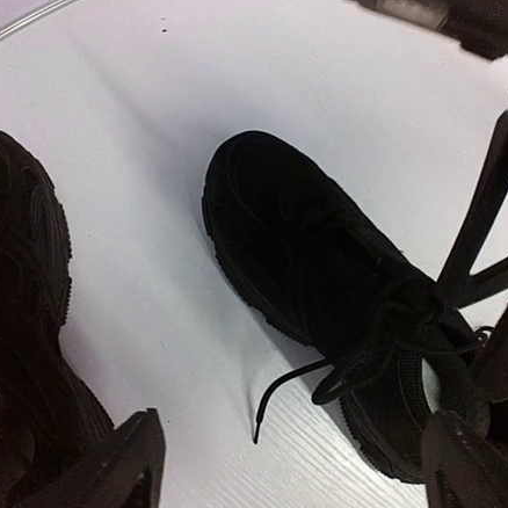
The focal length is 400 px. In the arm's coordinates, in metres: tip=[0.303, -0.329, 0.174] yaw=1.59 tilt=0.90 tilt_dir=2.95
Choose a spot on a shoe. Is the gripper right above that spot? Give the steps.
Shoe: at (299, 251)
Where the gripper would land: (236, 411)
Offset right in the image ≈ 0.025 m
Offset up in the image ≈ 0.090 m
Image right, in the arm's axes = (cos(yaw), sin(yaw)) = (cos(1.59), sin(1.59)) = (-0.019, 1.000)
Image up, in the arm's axes = (-sin(yaw), cos(yaw)) = (-1.000, -0.019)
Move = offset right × image right + offset up × image up = 0.025 × (-0.019, 1.000) + 0.090 × (-1.000, -0.019) = (-0.090, 0.023) m
New position = tip + move = (0.303, -0.329) + (-0.090, 0.023) = (0.213, -0.306) m
Length of the move = √((-0.090)² + 0.023²) = 0.093 m
Lined up (within 0.02 m)? 0.093 ≥ 0.02, so no
